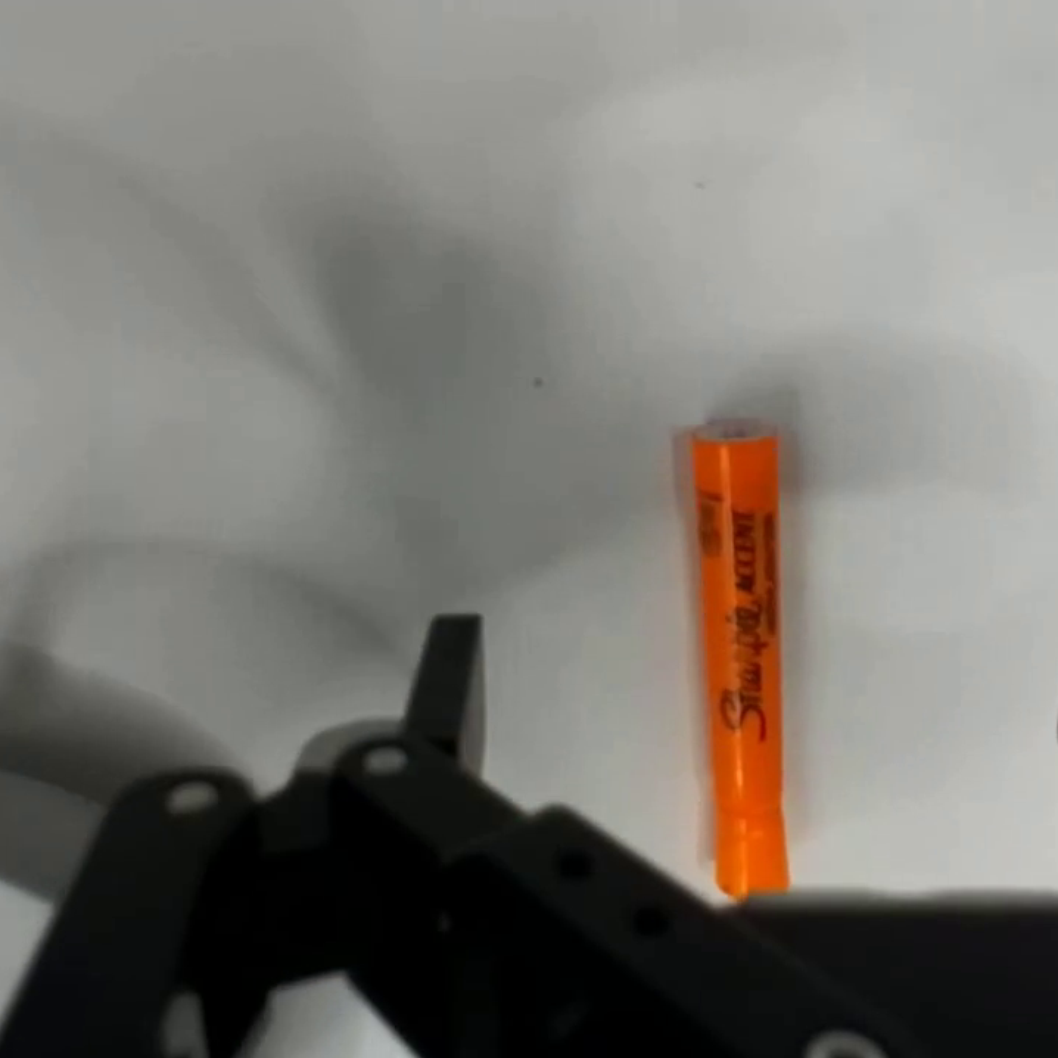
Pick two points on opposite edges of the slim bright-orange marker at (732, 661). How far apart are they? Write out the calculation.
Physical size ≈ 1.8 cm
Endpoints: (701, 662), (781, 660)
Apparent size = √((781 - 701)² + (662 - 660)²) = 80 px
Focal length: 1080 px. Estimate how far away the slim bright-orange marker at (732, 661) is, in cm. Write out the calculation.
Depth = focal length · physical size / apparent size = 1080 · 1.8 / 80 = 24.3 cm
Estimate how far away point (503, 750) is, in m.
0.266
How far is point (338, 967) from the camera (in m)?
0.117
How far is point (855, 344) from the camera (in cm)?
23.6
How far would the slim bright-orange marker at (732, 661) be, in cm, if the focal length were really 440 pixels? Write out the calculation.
Depth = focal length · physical size / apparent size = 440 · 1.8 / 80 = 9.9 cm
